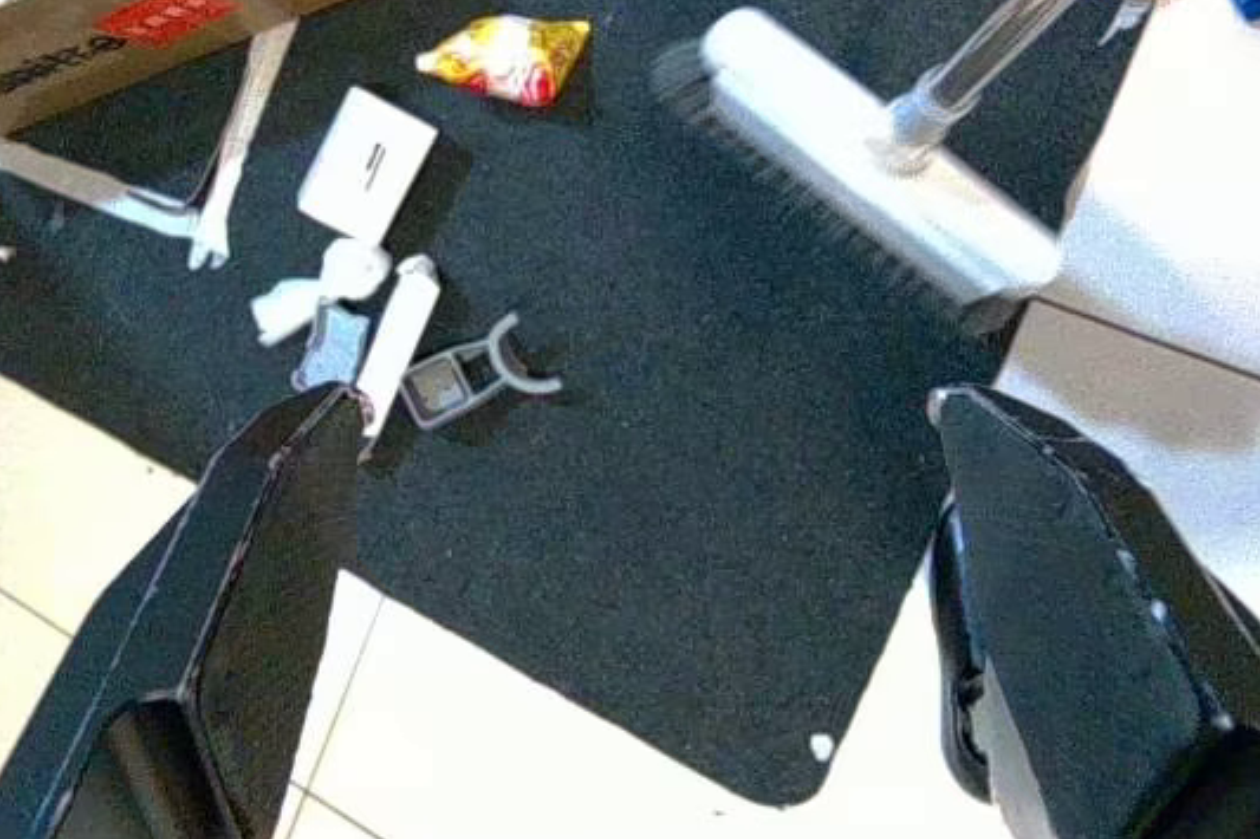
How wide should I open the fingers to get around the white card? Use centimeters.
7.7
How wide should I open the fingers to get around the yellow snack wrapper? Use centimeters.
6.4
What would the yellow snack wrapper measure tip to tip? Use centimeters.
11.9
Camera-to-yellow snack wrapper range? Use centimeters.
71.0
